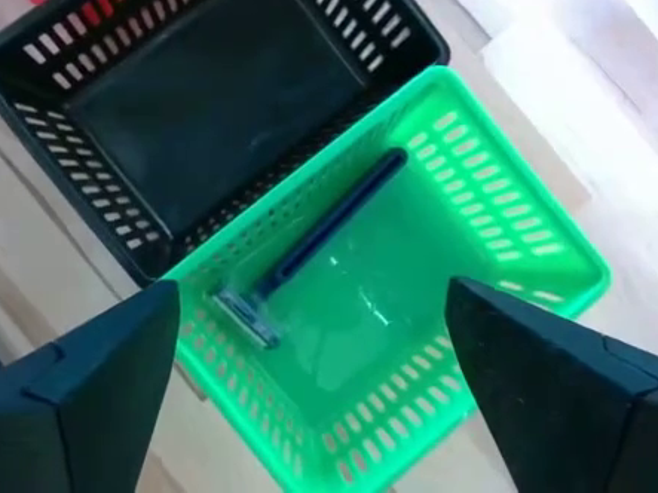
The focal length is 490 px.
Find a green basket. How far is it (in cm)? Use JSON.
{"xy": [345, 401], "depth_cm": 23.7}
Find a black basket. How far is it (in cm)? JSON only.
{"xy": [180, 77], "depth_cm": 24.0}
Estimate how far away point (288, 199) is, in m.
0.199
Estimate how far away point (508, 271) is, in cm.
23.8
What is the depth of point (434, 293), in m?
0.244
